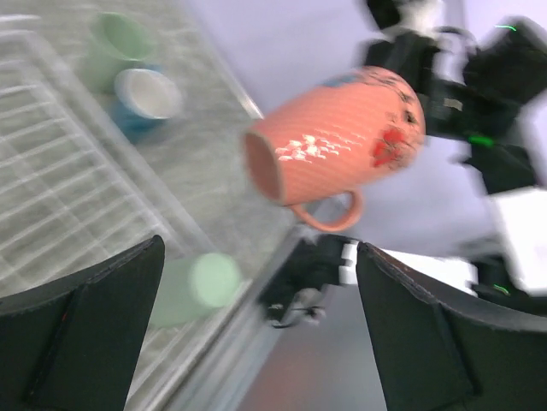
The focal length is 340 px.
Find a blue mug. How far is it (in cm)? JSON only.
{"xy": [149, 98], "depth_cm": 50.8}
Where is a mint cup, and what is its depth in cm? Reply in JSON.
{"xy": [120, 43], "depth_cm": 50.7}
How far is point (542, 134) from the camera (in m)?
0.618
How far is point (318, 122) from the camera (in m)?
0.196
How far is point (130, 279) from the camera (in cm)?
11.6
